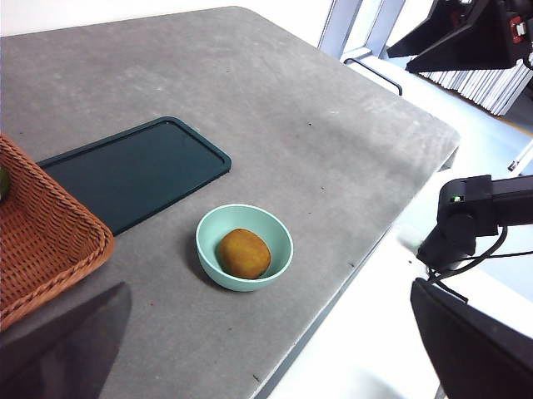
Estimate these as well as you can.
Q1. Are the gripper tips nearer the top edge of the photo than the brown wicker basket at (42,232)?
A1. No.

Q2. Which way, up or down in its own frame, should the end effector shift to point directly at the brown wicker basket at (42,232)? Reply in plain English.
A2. For pointing at the brown wicker basket at (42,232), the required vertical shift in gripper coordinates is down.

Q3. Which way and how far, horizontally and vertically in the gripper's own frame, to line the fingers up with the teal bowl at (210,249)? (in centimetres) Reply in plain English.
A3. The sideways and vertical offset from the gripper's axis to the teal bowl at (210,249) is 8.2 centimetres left and 16.0 centimetres down.

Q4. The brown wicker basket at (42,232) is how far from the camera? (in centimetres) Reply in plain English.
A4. From where the picture was taken, the brown wicker basket is about 44.4 centimetres away.

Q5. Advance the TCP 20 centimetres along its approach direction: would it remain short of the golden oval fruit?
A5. yes

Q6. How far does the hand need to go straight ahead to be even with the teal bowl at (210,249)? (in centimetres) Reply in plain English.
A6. The forward offset of the teal bowl from the gripper's fingertips along the gripper's pointing direction is 32.8 centimetres.

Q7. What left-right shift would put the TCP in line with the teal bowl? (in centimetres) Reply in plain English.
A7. For the fingers to line up with the teal bowl, the hand should shift 8.2 centimetres left.

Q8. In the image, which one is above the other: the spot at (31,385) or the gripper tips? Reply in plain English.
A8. In the image, the gripper tips are above the spot at (31,385).

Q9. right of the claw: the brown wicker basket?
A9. no

